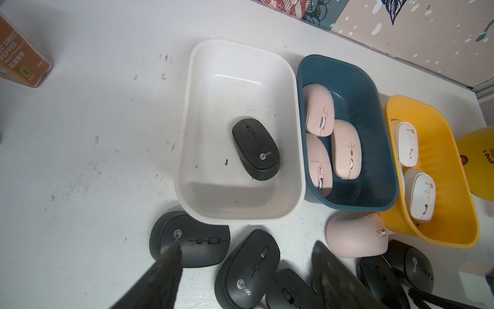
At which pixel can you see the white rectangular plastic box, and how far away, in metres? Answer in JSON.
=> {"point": [240, 74], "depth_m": 0.319}
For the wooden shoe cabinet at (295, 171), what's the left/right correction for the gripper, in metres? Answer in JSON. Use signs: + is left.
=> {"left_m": null}
